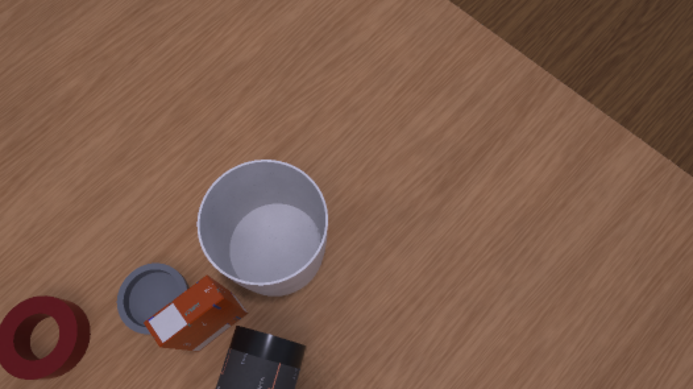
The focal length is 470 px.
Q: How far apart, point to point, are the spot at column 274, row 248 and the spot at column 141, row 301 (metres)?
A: 0.106
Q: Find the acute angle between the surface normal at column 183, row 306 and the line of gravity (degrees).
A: 0
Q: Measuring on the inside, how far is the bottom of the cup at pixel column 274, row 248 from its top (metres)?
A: 0.072
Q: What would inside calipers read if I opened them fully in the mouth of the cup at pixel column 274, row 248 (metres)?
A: 0.078
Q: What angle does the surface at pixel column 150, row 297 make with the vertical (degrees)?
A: 90
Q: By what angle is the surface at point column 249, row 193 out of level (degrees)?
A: 87
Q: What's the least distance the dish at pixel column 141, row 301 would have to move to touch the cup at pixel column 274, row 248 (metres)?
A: 0.033
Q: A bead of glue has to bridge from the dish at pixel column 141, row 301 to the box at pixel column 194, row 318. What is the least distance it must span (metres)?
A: 0.008
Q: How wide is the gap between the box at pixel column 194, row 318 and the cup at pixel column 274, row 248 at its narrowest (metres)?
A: 0.006
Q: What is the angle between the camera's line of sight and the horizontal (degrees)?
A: 70
